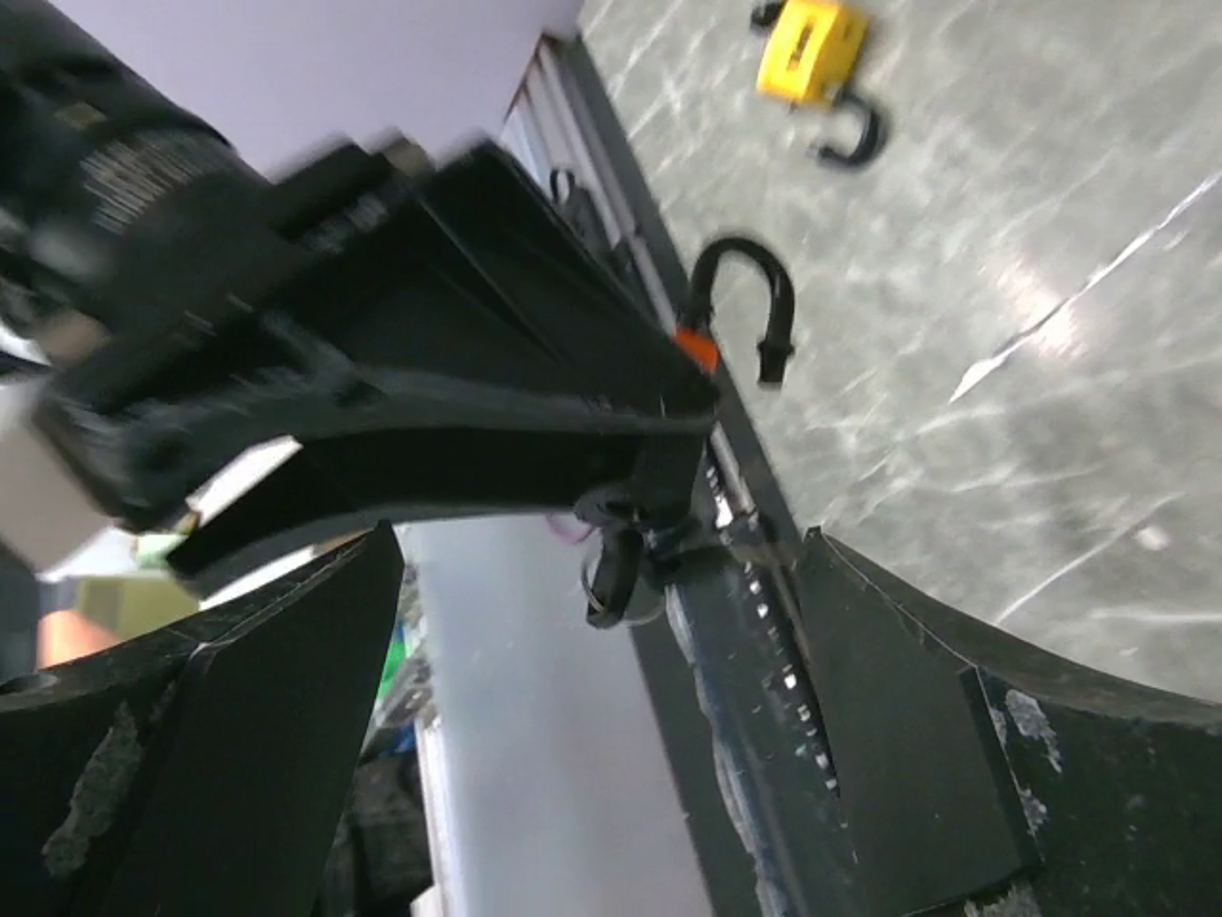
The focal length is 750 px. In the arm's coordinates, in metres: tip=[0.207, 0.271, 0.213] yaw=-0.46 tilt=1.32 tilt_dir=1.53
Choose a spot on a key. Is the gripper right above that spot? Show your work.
Key: at (621, 564)
Spot straight below the gripper: (1106, 575)
Gap right in the picture ≈ -0.017 m
Gap up in the picture ≈ -0.002 m
Picture right, in the arm's axes = (cos(yaw), sin(yaw)) = (cos(-0.46), sin(-0.46)) = (0.896, -0.444)
Picture up, in the arm's axes = (-sin(yaw), cos(yaw)) = (0.444, 0.896)
Move = gap right × picture right + gap up × picture up = -0.017 × (0.896, -0.444) + (-0.002) × (0.444, 0.896) = (-0.016, 0.006) m
New position = tip + move = (0.207, 0.271) + (-0.016, 0.006) = (0.191, 0.277) m
Length of the move = √((-0.016)² + 0.006²) = 0.017 m
Lined up (within 0.02 m)? 0.017 < 0.02, so yes
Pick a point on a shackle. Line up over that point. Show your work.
Shackle: at (741, 306)
Spot straight below the gripper: (1106, 575)
Gap right in the picture ≈ -0.174 m
Gap up in the picture ≈ 0.158 m
Picture right, in the arm's axes = (cos(yaw), sin(yaw)) = (cos(-0.46), sin(-0.46)) = (0.896, -0.444)
Picture up, in the arm's axes = (-sin(yaw), cos(yaw)) = (0.444, 0.896)
Move = gap right × picture right + gap up × picture up = -0.174 × (0.896, -0.444) + 0.158 × (0.444, 0.896) = (-0.086, 0.219) m
New position = tip + move = (0.207, 0.271) + (-0.086, 0.219) = (0.121, 0.490) m
Length of the move = √((-0.086)² + 0.219²) = 0.235 m
Lined up before moving (within 0.02 m)? 0.235 ≥ 0.02, so no
